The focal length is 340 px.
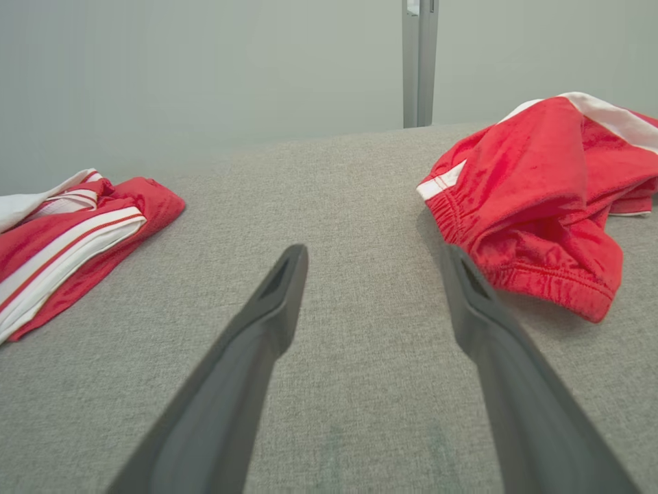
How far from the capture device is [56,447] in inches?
6.94

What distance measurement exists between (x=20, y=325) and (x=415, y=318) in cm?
25.4

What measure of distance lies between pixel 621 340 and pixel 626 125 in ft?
0.57

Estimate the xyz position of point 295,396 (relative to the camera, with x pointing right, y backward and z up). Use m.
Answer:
(-0.016, -0.175, -0.076)

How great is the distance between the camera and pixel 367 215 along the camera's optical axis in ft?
0.89

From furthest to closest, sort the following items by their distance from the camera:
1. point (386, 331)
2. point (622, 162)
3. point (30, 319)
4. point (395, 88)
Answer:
point (395, 88) → point (30, 319) → point (622, 162) → point (386, 331)

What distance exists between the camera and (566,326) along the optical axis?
17.6 cm

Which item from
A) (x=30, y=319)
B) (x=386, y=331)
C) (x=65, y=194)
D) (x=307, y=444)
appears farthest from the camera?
(x=65, y=194)

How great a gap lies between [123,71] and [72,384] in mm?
668

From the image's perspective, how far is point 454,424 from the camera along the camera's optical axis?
15.4cm

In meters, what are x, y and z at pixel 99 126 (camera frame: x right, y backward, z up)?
(-0.473, -0.723, 0.250)

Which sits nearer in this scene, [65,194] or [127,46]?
[65,194]

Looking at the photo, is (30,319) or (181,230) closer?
(30,319)

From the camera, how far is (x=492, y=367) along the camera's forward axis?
69 millimetres

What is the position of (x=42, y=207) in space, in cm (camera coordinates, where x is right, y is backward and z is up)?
(-22.3, -27.7, 3.1)

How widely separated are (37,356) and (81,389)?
4.9 centimetres

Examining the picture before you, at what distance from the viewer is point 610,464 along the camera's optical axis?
4.7 cm

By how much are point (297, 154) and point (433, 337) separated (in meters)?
0.28

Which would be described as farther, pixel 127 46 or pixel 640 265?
pixel 127 46

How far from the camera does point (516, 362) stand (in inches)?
2.52

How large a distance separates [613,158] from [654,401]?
16.7 cm

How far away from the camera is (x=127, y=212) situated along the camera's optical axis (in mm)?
277

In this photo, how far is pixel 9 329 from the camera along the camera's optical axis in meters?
0.23
